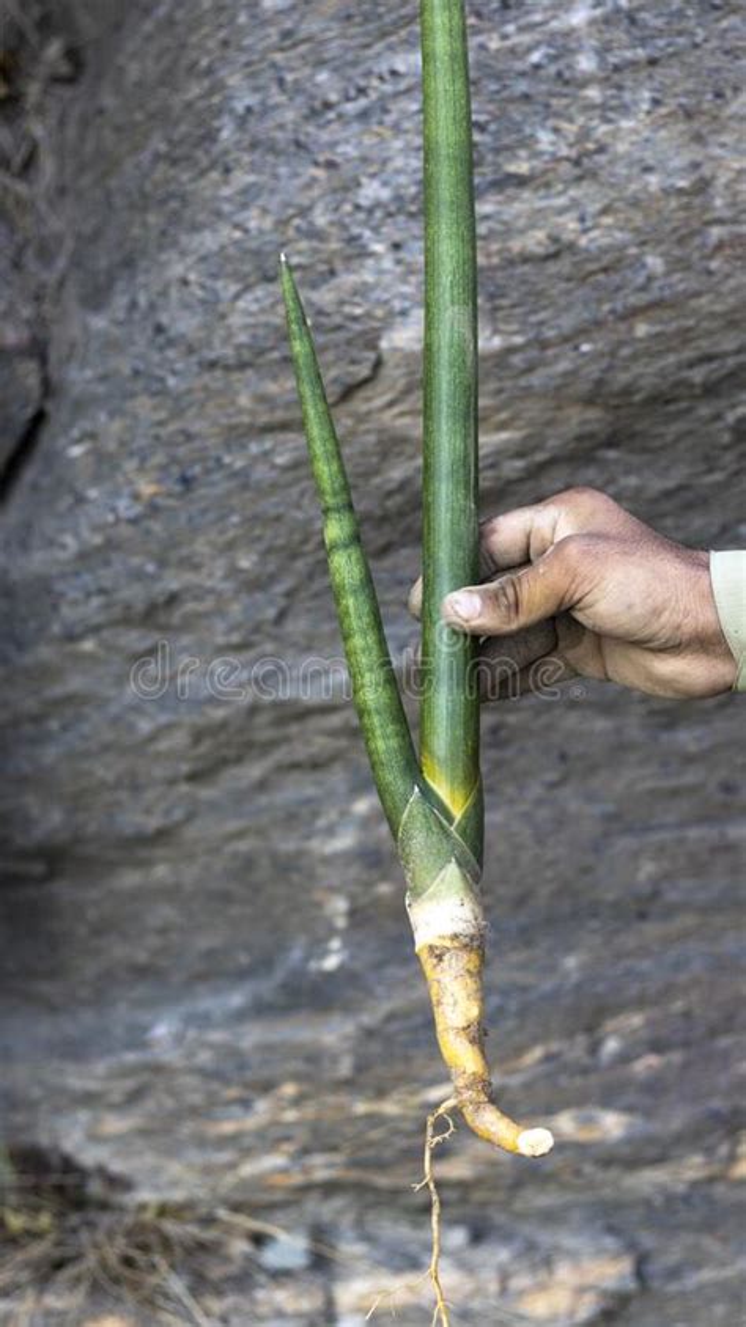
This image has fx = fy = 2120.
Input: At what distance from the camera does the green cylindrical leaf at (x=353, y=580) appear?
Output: The camera is 73.1 cm from the green cylindrical leaf at (x=353, y=580).
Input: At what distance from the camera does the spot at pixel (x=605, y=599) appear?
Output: The camera is 74.8 cm from the spot at pixel (x=605, y=599).
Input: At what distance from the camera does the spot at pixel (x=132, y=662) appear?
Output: The camera is 102.8 cm from the spot at pixel (x=132, y=662).
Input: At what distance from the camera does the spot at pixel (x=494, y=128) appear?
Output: The camera is 87.2 cm from the spot at pixel (x=494, y=128).
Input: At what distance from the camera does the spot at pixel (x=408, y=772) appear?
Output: The camera is 72.4 cm from the spot at pixel (x=408, y=772).
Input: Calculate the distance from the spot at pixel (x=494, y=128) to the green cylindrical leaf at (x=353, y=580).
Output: 24.4 cm or so.
